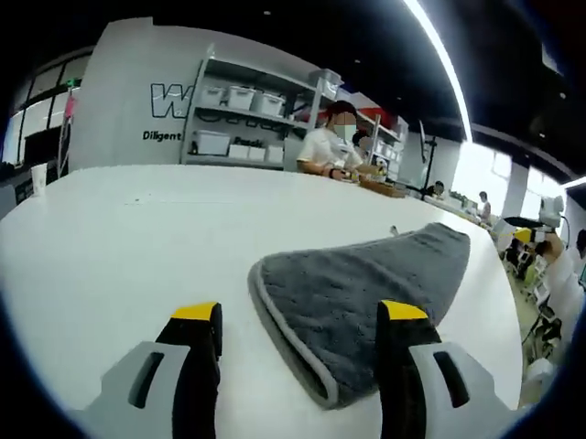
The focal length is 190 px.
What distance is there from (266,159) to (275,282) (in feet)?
8.428

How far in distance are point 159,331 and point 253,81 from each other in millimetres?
2912

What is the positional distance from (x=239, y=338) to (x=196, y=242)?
0.145 m

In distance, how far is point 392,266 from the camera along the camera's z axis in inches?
9.19

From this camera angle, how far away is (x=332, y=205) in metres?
0.550

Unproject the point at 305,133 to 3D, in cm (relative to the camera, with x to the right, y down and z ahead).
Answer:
(13.5, -140.5, 294.8)

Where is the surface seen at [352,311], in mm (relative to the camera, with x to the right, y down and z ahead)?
(46, 76, 144)

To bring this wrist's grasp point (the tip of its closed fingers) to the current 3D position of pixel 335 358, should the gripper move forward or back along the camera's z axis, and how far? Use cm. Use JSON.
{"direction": "back", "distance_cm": 2.7}

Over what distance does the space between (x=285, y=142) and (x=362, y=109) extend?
329.1 cm

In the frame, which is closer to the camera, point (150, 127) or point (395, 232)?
point (395, 232)

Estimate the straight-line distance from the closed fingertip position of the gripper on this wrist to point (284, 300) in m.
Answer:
0.027

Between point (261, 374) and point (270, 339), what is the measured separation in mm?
30

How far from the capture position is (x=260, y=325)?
0.424 ft

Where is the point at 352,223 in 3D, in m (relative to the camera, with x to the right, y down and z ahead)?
(0.123, 0.008, 0.417)

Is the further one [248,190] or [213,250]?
[248,190]

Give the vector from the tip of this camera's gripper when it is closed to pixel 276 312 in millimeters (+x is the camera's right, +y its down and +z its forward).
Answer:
(-12, 18, 7)

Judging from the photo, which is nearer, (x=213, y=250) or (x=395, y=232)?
(x=213, y=250)

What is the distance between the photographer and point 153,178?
0.472 meters

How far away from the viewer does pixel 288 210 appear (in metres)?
0.417

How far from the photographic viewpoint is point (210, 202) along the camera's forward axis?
0.366 meters

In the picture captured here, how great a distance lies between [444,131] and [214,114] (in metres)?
6.007

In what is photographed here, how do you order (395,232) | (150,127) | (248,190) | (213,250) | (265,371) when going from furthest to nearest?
(150,127) → (248,190) → (395,232) → (213,250) → (265,371)

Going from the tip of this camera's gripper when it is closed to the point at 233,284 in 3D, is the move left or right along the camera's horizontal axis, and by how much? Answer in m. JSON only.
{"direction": "left", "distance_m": 0.056}

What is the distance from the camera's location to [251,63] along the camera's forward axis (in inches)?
81.82

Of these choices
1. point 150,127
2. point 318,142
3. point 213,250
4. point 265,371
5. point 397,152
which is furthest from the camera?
point 397,152

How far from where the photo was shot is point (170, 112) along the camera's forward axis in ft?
5.851

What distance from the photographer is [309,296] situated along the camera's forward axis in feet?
0.512
